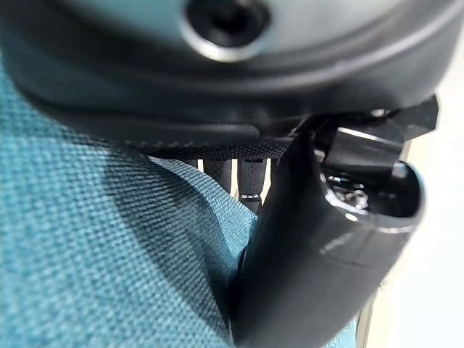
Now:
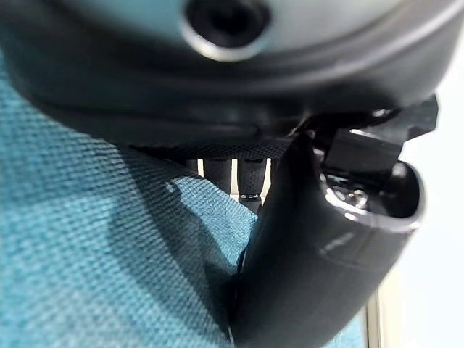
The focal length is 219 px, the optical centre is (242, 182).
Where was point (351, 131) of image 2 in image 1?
moved
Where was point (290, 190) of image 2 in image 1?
on the gripper
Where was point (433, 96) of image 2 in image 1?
on the gripper
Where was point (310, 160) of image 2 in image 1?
on the gripper
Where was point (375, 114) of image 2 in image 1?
on the gripper
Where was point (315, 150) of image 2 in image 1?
on the gripper
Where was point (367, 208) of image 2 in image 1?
on the gripper
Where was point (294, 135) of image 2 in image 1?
on the gripper
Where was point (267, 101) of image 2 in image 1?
on the gripper
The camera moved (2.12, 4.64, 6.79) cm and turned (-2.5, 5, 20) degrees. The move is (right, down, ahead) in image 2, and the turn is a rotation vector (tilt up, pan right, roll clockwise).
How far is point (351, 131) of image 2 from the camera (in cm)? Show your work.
In image 1: it moved, so can't triangulate
Estimated depth ≈ 6.1 cm
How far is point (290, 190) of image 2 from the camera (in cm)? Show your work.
In image 1: it moves with the camera, so can't triangulate
Estimated depth ≈ 6.6 cm
